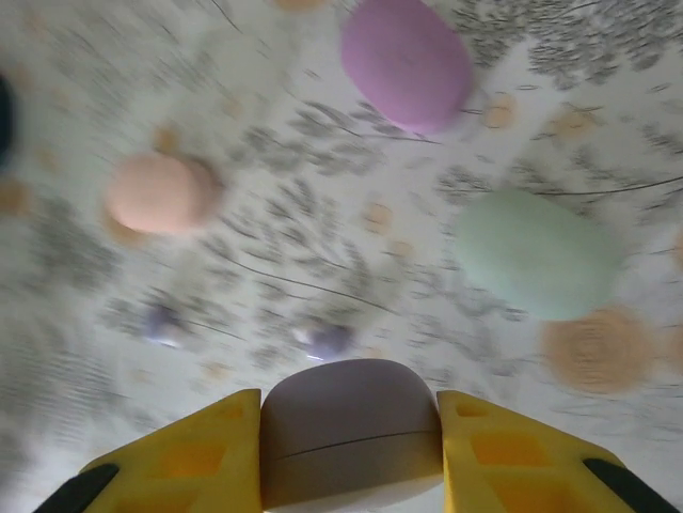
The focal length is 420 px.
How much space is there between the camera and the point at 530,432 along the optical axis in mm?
70

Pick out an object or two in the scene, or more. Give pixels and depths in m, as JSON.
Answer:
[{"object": "lilac charging case", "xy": [350, 432], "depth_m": 0.071}]

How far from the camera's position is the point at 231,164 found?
0.225m

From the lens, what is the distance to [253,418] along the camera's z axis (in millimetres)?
78

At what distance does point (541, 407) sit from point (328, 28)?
199 millimetres

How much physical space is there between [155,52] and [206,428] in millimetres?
235

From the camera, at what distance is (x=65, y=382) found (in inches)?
11.36

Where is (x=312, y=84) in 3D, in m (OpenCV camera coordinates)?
(-0.016, -0.084, 0.205)

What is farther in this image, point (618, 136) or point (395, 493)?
point (618, 136)

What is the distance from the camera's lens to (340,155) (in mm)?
202

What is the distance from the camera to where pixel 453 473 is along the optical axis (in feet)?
0.197

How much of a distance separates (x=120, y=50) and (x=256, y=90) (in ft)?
0.331

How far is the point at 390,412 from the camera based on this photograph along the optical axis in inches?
3.09

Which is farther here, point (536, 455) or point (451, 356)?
point (451, 356)

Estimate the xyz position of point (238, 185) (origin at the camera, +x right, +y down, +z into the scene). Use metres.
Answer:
(-0.057, -0.038, 0.225)

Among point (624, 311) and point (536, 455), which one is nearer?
point (536, 455)

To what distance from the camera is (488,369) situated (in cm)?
18.6

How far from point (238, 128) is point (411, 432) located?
191 mm
